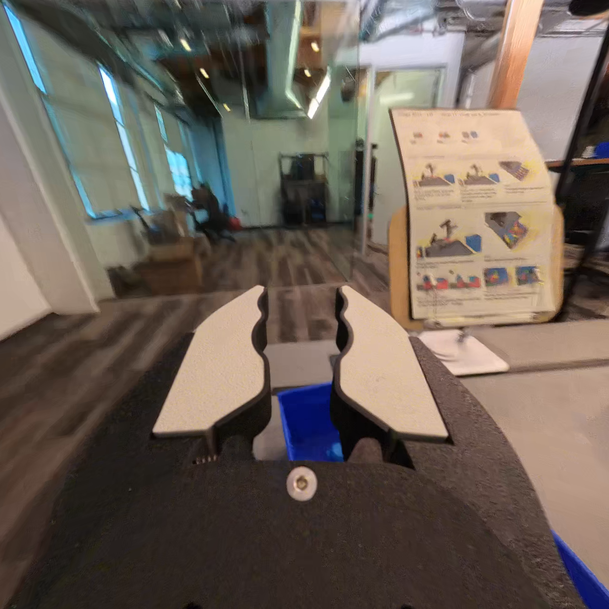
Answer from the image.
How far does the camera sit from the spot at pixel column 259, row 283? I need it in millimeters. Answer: About 3231 mm from the camera.
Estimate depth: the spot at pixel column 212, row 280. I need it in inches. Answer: It's roughly 135.3 in from the lens.
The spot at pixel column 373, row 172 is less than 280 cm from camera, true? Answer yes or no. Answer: no
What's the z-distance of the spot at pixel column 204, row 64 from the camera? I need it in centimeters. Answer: Roughly 406.0 cm from the viewpoint.
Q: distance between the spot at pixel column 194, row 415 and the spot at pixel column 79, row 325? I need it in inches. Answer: 123.1 in or so.
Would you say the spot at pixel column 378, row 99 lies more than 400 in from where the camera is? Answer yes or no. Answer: no
